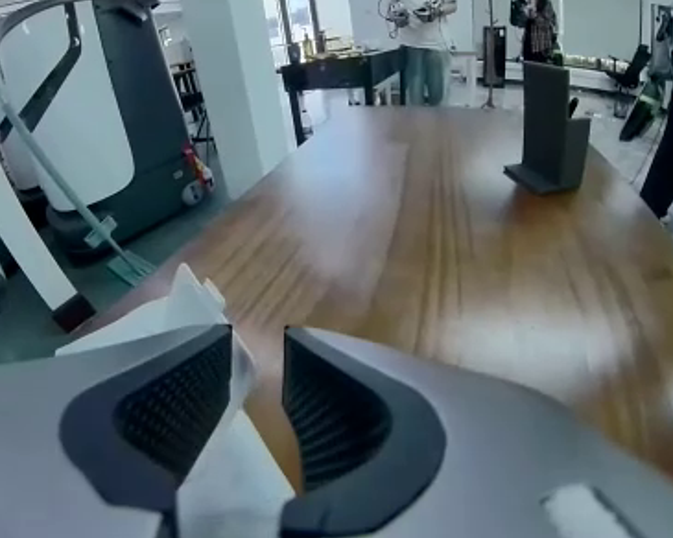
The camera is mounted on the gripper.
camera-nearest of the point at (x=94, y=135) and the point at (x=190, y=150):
the point at (x=94, y=135)
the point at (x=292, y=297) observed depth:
10.0 inches
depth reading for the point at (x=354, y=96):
66.8 inches
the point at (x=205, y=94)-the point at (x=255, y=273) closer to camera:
the point at (x=255, y=273)
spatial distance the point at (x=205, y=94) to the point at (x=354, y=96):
47.2 inches
